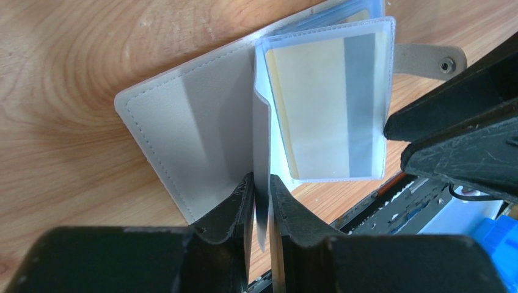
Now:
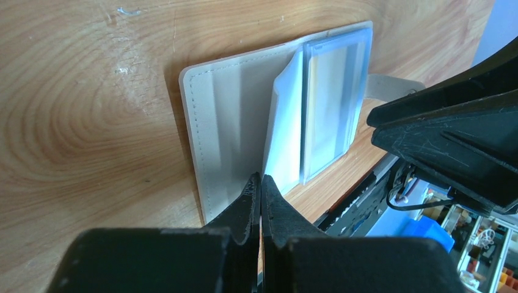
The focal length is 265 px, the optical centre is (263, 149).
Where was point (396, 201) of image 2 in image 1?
[464, 192]
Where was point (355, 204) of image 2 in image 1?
[409, 189]
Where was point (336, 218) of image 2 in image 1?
[386, 203]
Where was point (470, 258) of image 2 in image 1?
out of view
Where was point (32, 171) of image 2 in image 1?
[77, 115]
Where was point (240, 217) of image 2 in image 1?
on the gripper
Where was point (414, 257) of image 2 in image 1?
on the gripper
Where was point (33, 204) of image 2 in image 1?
[80, 145]
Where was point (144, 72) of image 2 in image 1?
[168, 28]
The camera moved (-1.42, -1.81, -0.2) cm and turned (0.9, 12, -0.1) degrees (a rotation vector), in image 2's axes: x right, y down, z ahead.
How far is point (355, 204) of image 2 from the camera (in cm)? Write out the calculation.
Same point in image 1: (409, 189)
Lens distortion: small
Corrected for the turn = (409, 189) rotated by (-0.9, -12, 0.1) degrees = (343, 190)
Parallax in y = 190 − 204 = -14 px
Pixels from centre = 190 − 149 = 41 px
Depth = (focal length × move down − pixels from centre × move ahead) ÷ parallax = (265 × (-1.81) − 41 × (-0.2)) ÷ (-14) = (-479.65 − (-8.2)) ÷ (-14) = -471.45 ÷ (-14) = 33.7 cm
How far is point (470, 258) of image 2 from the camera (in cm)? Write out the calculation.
Same point in image 1: out of view, so can't triangulate
Estimated depth ≈ 422.8 cm
